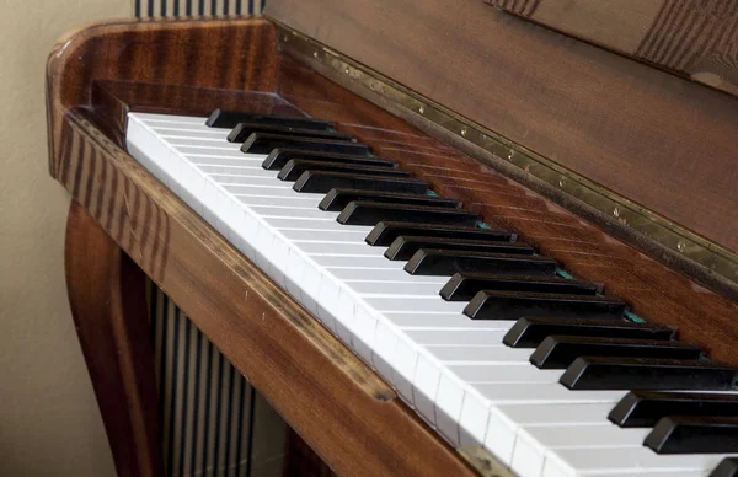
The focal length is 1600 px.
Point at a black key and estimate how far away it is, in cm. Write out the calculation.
Position in the image: (581, 327)
Endpoints: (507, 332), (674, 330)
Span in the image = sqrt((674 - 507)^2 + (332 - 330)^2) = 167 px
True span ≈ 8.0 cm
Depth = focal length * true span / span in the image = 1600 * 8.0 / 167 = 76.6 cm
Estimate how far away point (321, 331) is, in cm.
78.0
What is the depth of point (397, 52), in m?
0.993
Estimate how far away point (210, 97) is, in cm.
108.3
